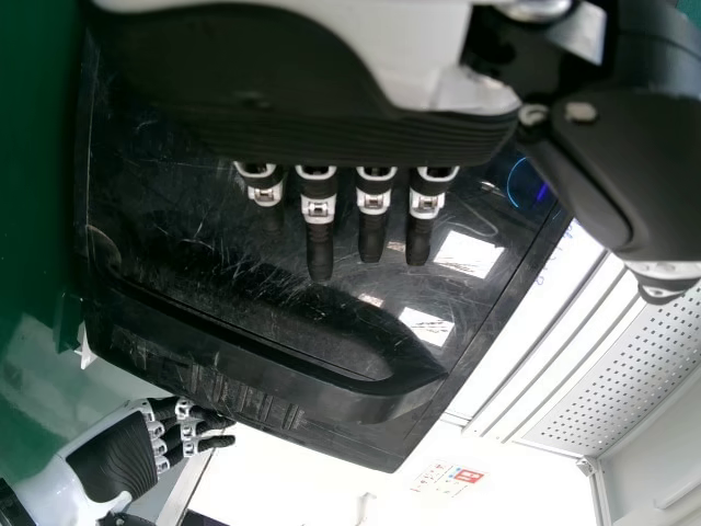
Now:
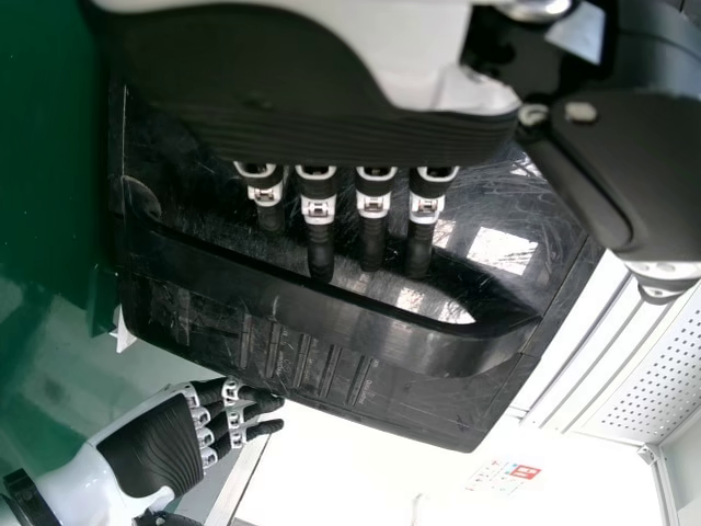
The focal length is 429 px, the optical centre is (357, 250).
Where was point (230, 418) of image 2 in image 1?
[183, 431]
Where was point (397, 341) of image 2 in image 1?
[316, 396]
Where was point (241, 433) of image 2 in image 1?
[193, 444]
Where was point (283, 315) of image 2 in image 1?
[223, 366]
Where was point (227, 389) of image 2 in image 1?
[179, 407]
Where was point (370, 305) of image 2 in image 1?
[296, 365]
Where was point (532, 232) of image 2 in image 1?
[440, 307]
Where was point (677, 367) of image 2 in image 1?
[615, 388]
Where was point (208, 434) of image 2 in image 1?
[162, 445]
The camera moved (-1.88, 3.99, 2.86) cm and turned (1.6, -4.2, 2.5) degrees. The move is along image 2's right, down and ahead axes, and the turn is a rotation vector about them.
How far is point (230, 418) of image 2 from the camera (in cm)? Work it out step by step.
Match in image 1: (183, 431)
Lens distortion: too large to triangulate
Depth ≈ 29.4 cm
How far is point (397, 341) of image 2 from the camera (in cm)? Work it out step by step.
Match in image 1: (316, 396)
Lens distortion: small
Without the rotation = (316, 396) rotated by (-1.6, 4.2, -2.5) degrees = (354, 410)
Shift in y = 410 - 341 = 69 px
Pixels from centre = 410 - 250 = 160 px
Depth = (focal length * move down - pixels from centre * move ahead) / shift = (429 * 3.99 - 160 * 2.86) / 69 = (1711.71 - 457.6) / 69 = 1254.11 / 69 = 18.2 cm
